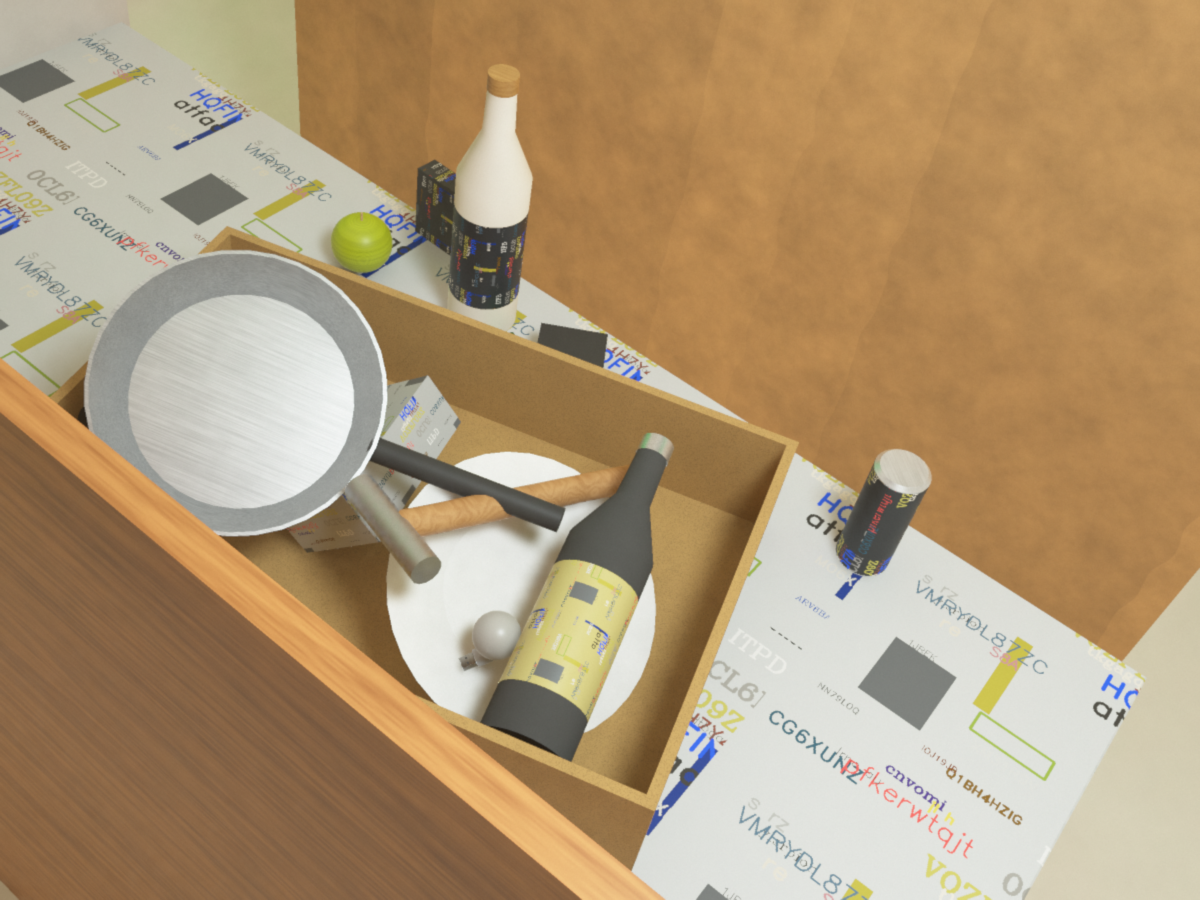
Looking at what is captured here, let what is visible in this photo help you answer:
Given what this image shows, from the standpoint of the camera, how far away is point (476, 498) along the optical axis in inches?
40.66

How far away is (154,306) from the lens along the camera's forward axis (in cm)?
104.9

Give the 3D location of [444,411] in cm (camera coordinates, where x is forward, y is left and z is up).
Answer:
(117.2, 14.5, 3.6)

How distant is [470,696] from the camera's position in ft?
3.341

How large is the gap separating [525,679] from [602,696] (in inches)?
5.78

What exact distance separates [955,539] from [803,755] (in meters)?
0.688

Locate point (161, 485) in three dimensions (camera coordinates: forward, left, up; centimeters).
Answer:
(103.8, 36.3, -2.9)

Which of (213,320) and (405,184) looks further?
(405,184)

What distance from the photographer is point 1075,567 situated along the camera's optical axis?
1.575 meters

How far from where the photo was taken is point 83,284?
1.330 meters

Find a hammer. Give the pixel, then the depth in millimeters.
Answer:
(459,513), 1016 millimeters

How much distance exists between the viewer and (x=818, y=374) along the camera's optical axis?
1669mm

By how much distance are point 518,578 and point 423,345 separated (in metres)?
0.286

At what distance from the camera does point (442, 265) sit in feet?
4.693

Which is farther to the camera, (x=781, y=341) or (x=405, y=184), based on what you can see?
(x=405, y=184)

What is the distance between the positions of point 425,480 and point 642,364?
0.392 meters

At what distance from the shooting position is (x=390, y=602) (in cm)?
100.6

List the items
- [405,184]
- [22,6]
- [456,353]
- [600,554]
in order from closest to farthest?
[600,554], [456,353], [22,6], [405,184]
